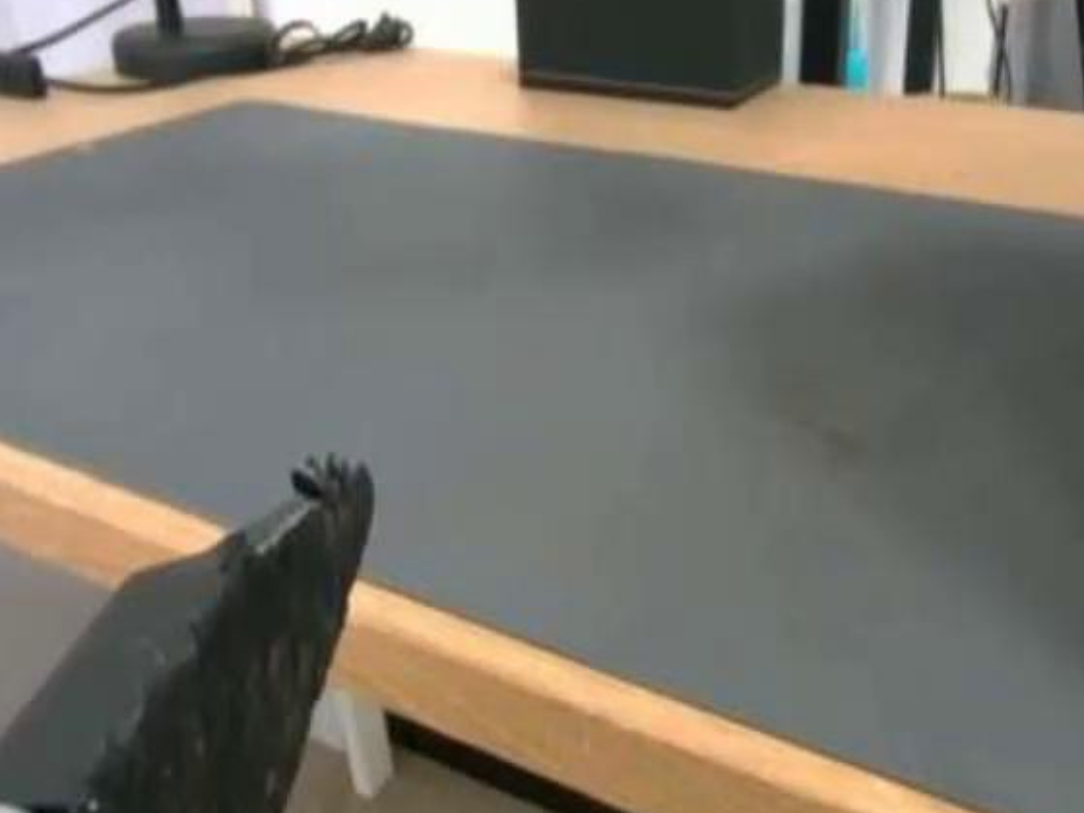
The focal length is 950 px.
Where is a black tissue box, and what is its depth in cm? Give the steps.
Position in the image: (673, 16)
Endpoints: (517, 12), (782, 18)
Apparent span = sqrt((782 - 517)^2 + (18 - 12)^2) = 265 px
Actual span: about 22.5 cm
Distance from the camera = focal length * actual span / apparent span = 950 * 22.5 / 265 = 80.7 cm
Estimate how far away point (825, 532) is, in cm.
30.3
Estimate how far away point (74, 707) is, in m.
0.08
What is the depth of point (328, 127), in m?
0.71
